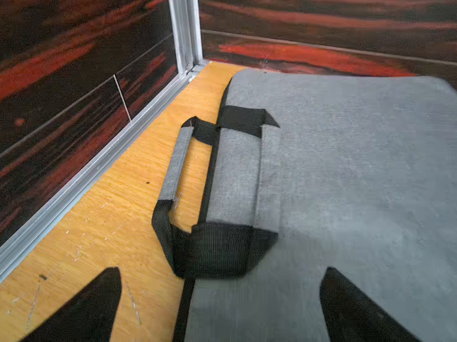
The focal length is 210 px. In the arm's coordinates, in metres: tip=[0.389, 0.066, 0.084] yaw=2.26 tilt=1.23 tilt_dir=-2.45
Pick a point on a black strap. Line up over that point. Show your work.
Black strap: at (213, 249)
Going straight down, the gripper lands at: (212, 297)
Error right in the image ≈ 0.001 m
Error up in the image ≈ 0.026 m
Image right, in the arm's axes = (cos(yaw), sin(yaw)) = (cos(2.26), sin(2.26)) = (-0.636, 0.772)
Image up, in the arm's axes = (-sin(yaw), cos(yaw)) = (-0.772, -0.636)
Move = error right · image right + error up · image up = 0.001 · (-0.636, 0.772) + 0.026 · (-0.772, -0.636) = (-0.021, -0.016) m
Target = tip + move = (0.389, 0.066) + (-0.021, -0.016) = (0.368, 0.050) m
Length of the move = √((-0.021)² + (-0.016)²) = 0.026 m
Already lined up (within 0.02 m)? 0.026 ≥ 0.02, so no
